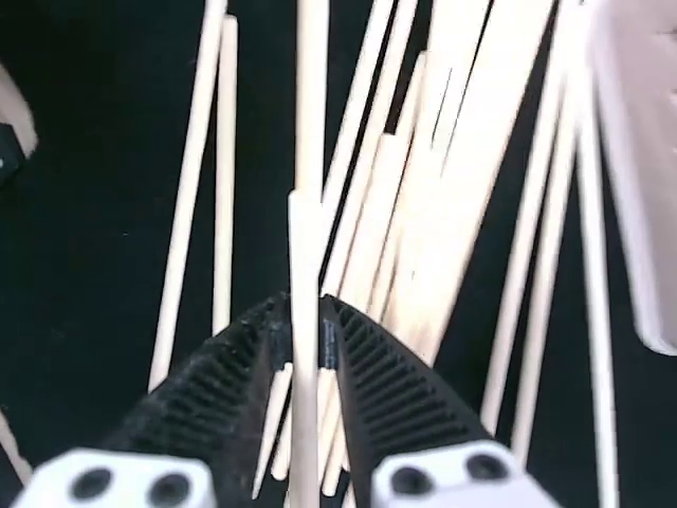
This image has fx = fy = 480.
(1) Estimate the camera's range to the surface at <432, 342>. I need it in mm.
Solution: 175 mm.
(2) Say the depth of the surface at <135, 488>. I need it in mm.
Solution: 70 mm.
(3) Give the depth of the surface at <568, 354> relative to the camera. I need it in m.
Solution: 0.181 m.
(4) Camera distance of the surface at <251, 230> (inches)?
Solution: 6.4 in.
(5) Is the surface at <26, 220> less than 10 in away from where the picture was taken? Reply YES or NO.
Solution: YES.
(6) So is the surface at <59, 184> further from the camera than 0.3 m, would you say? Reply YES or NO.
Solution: NO.
